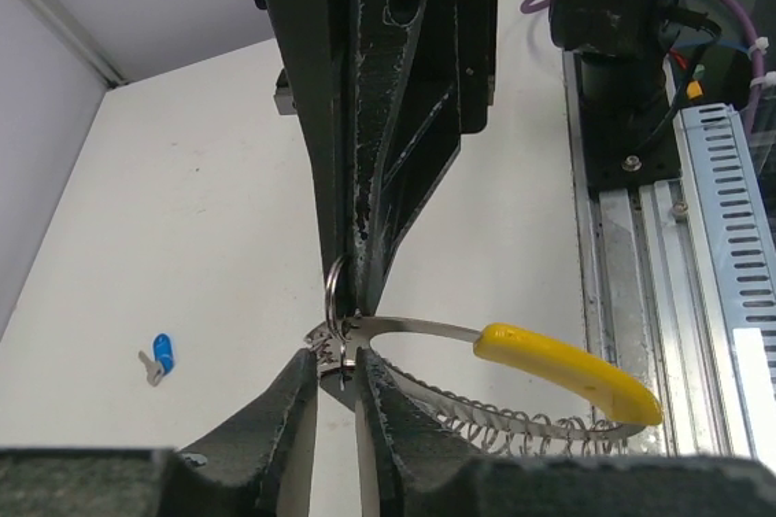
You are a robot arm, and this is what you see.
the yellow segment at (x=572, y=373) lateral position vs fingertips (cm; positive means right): 6.4
